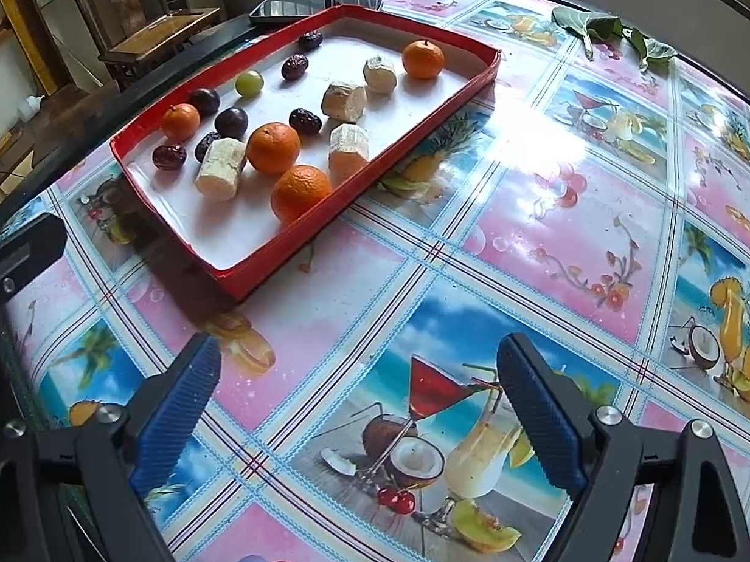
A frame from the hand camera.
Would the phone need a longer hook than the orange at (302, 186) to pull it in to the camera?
yes
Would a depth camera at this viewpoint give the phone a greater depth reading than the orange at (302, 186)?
yes
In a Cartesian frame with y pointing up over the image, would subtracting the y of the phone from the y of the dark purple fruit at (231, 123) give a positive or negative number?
negative
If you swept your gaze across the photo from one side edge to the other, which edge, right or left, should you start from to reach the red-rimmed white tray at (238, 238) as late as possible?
right
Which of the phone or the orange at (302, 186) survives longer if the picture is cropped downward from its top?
the orange
